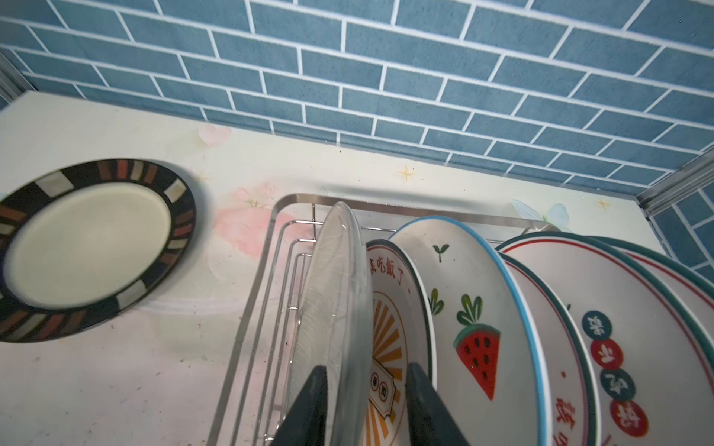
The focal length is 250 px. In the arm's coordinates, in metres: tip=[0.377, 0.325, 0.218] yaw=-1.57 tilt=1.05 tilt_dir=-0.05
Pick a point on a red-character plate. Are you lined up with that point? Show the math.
Red-character plate: pixel (617, 348)
Spot straight below the gripper: (360, 377)
Offset right in the image ~ 0.172 m
Offset up in the image ~ 0.021 m
Image right, in the arm's axes = (cos(yaw), sin(yaw)) = (cos(-1.57), sin(-1.57)) = (0.001, -1.000)
Image up, in the arm's axes = (-sin(yaw), cos(yaw)) = (1.000, 0.001)
Move = offset right * image right + offset up * image up = 0.172 * (0.001, -1.000) + 0.021 * (1.000, 0.001) = (0.021, -0.172) m
New position = tip + move = (0.377, 0.325) + (0.021, -0.172) = (0.398, 0.153) m
Distance to move = sqrt(0.021**2 + (-0.172)**2) = 0.173 m
Lined up (within 0.02 m)? 0.173 >= 0.02, so no
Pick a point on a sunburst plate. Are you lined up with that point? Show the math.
Sunburst plate: pixel (391, 328)
Spot straight below the gripper: (360, 377)
Offset right in the image ~ 0.030 m
Offset up in the image ~ 0.037 m
Image right, in the arm's axes = (cos(yaw), sin(yaw)) = (cos(-1.57), sin(-1.57)) = (0.001, -1.000)
Image up, in the arm's axes = (-sin(yaw), cos(yaw)) = (1.000, 0.001)
Move = offset right * image right + offset up * image up = 0.030 * (0.001, -1.000) + 0.037 * (1.000, 0.001) = (0.037, -0.030) m
New position = tip + move = (0.377, 0.325) + (0.037, -0.030) = (0.414, 0.295) m
Distance to move = sqrt(0.037**2 + (-0.030)**2) = 0.048 m
Lined up (within 0.02 m)? 0.048 >= 0.02, so no
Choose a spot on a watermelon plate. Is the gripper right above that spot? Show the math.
Watermelon plate: pixel (472, 308)
Spot straight below the gripper: (360, 377)
Offset right in the image ~ 0.072 m
Offset up in the image ~ 0.039 m
Image right, in the arm's axes = (cos(yaw), sin(yaw)) = (cos(-1.57), sin(-1.57)) = (0.001, -1.000)
Image up, in the arm's axes = (-sin(yaw), cos(yaw)) = (1.000, 0.001)
Move = offset right * image right + offset up * image up = 0.072 * (0.001, -1.000) + 0.039 * (1.000, 0.001) = (0.039, -0.072) m
New position = tip + move = (0.377, 0.325) + (0.039, -0.072) = (0.416, 0.253) m
Distance to move = sqrt(0.039**2 + (-0.072)**2) = 0.082 m
Lined up (within 0.02 m)? 0.082 >= 0.02, so no
